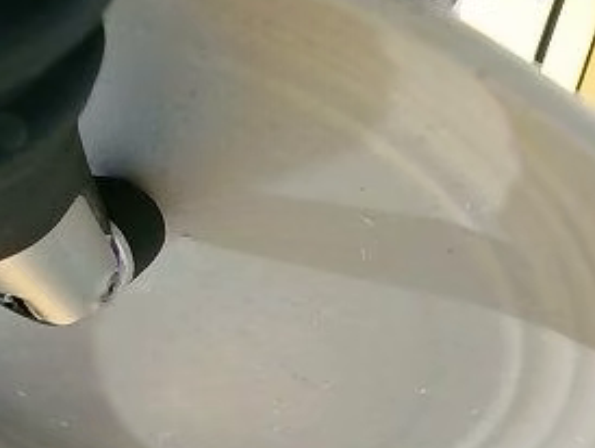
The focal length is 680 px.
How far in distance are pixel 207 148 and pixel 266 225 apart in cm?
1.9

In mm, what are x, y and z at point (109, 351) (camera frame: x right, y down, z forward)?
(-44, 30, 153)

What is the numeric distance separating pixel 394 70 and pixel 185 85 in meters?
0.028

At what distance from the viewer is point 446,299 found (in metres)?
0.115

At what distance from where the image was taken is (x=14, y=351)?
0.508 feet

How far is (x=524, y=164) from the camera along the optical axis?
8.2cm

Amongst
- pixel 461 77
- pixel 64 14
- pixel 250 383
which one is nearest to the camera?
pixel 64 14

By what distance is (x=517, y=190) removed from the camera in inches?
3.41

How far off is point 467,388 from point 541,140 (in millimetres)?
66

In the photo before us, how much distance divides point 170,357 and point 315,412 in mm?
35

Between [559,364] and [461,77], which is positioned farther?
[559,364]

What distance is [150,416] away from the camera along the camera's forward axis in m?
0.166

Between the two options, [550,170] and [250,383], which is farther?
[250,383]

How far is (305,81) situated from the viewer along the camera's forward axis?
8.3cm

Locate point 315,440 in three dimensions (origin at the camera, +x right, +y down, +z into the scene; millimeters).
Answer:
(5, 52, 161)

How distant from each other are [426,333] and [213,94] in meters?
0.060

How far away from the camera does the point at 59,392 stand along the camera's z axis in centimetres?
16.3

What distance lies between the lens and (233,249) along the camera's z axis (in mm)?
122

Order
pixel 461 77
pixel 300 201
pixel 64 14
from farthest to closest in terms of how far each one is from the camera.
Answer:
pixel 300 201 → pixel 461 77 → pixel 64 14

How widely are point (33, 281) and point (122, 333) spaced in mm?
69

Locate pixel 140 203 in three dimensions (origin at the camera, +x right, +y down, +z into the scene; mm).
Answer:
(-27, -4, 114)

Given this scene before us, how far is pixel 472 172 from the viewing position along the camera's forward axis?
88 mm
